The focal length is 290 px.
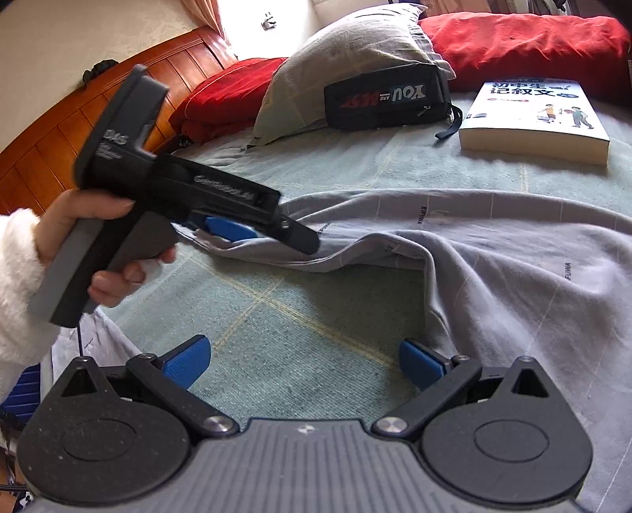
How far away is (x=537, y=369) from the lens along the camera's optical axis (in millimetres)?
68

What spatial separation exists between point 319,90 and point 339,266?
418mm

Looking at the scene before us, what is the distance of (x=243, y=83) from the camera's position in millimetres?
828

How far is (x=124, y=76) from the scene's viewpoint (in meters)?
0.918

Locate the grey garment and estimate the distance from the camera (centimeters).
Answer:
(512, 277), 13.7 centimeters

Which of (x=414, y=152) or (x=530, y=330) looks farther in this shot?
(x=414, y=152)

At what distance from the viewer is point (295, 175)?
0.385 m

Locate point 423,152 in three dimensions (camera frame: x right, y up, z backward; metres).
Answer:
(0.133, 0.136, -0.299)

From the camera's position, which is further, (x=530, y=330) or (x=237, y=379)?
(x=237, y=379)

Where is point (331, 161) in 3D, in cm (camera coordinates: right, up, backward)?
(3.2, 14.6, -37.2)

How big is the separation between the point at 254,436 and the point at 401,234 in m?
0.154

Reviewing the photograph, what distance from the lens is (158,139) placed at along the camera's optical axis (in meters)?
1.099

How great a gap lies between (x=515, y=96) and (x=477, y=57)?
0.182 metres

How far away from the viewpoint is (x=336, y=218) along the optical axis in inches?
10.11

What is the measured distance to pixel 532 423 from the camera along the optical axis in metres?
0.046

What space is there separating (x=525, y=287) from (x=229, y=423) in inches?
6.16

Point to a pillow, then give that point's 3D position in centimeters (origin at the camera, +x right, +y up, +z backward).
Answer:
(348, 67), at (7.1, 35.3, -41.6)

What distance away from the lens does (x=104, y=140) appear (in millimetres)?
133

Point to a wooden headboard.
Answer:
[59, 130]

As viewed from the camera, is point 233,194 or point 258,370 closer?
point 233,194
